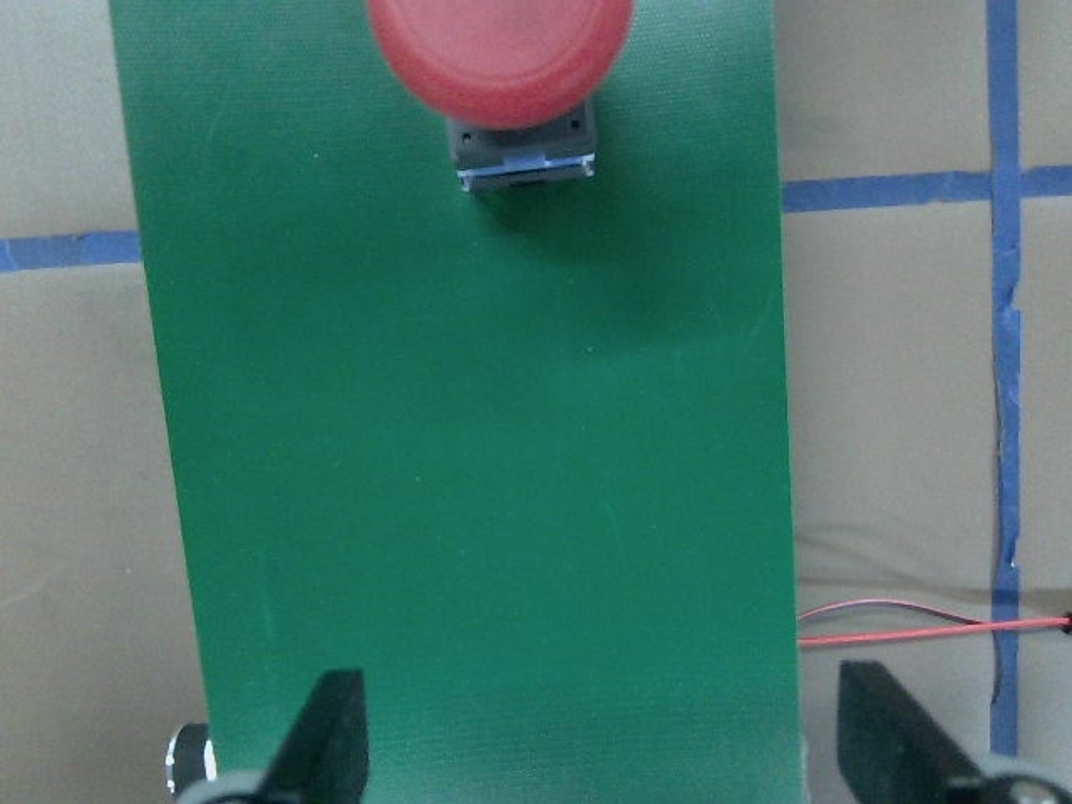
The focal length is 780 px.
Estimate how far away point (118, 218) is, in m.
0.248
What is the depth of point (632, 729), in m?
0.197
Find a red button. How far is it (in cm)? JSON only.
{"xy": [493, 62], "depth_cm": 11.9}
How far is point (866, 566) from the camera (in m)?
0.268
